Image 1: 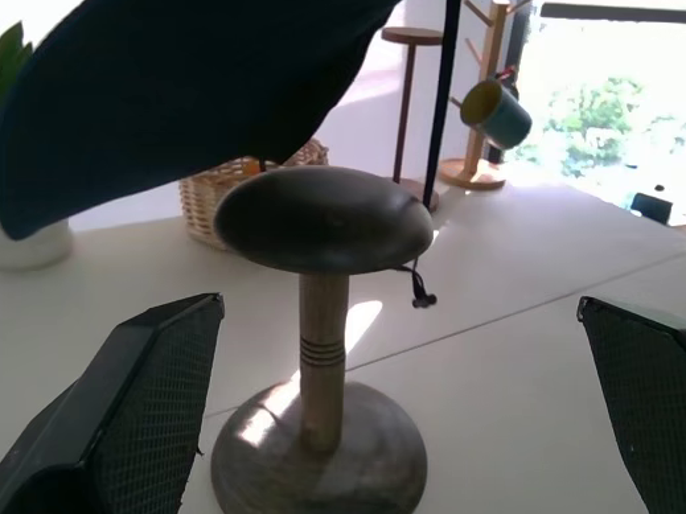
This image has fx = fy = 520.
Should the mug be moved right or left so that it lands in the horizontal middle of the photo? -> Left.
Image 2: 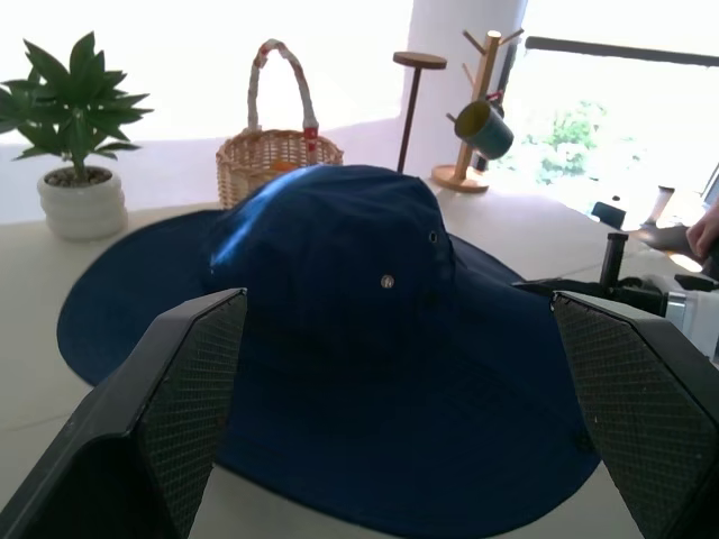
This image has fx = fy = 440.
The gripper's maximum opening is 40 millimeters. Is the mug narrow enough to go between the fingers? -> No.
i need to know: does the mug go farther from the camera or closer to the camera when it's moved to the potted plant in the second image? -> Closer.
